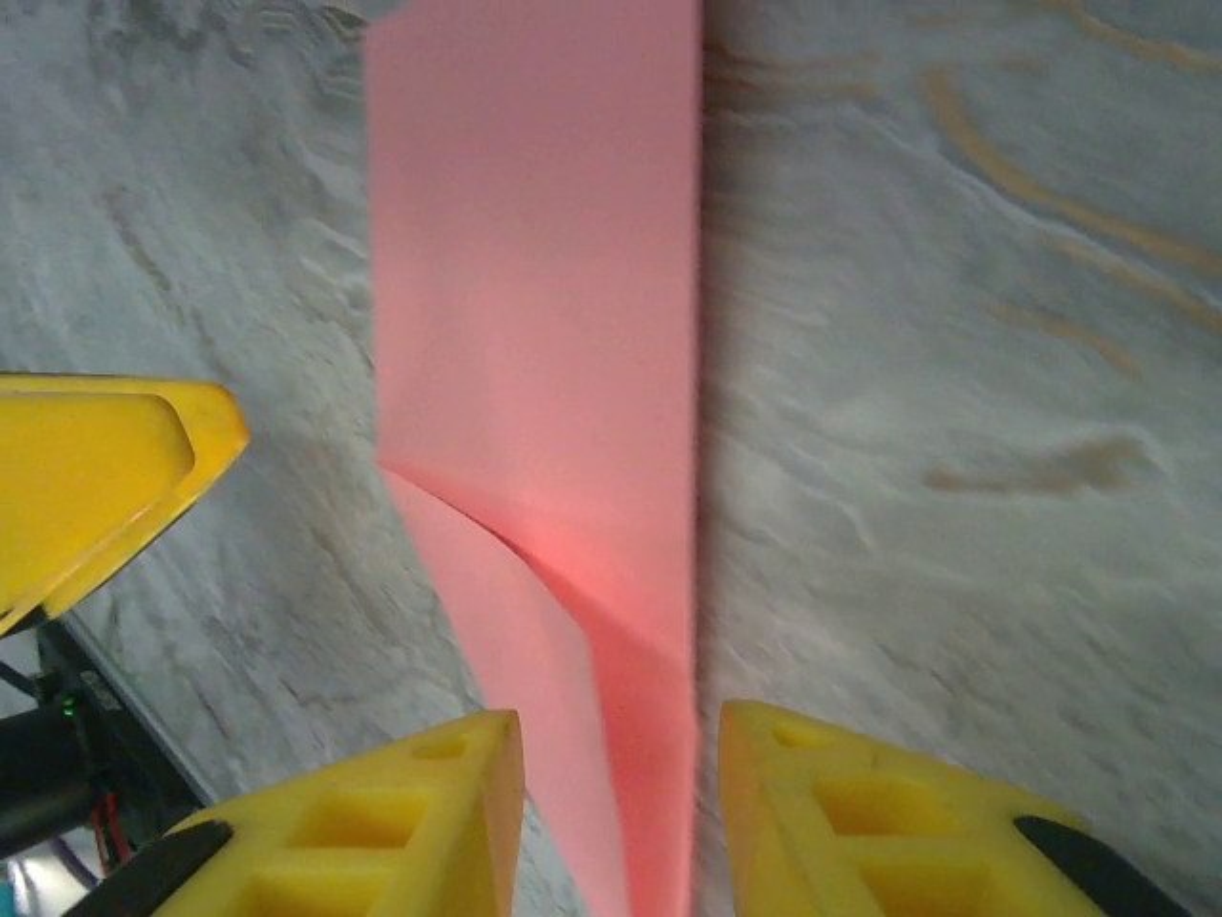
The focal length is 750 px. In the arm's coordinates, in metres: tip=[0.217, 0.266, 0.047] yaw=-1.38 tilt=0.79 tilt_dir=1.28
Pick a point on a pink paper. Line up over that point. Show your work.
Pink paper: at (537, 123)
Going straight down, the gripper lands at: (760, 664)
Gap right in the image ≈ -0.042 m
Gap up in the image ≈ 0.092 m
Image right, in the arm's axes = (cos(yaw), sin(yaw)) = (cos(-1.38), sin(-1.38)) = (0.190, -0.982)
Image up, in the arm's axes = (-sin(yaw), cos(yaw)) = (0.982, 0.190)
Move = gap right · image right + gap up · image up = -0.042 · (0.190, -0.982) + 0.092 · (0.982, 0.190) = (0.082, 0.059) m
Goal = tip + move = (0.217, 0.266) + (0.082, 0.059) = (0.299, 0.325) m
Length of the move = √(0.082² + 0.059²) = 0.101 m
Already lined up (within 0.02 m)? 0.101 ≥ 0.02, so no
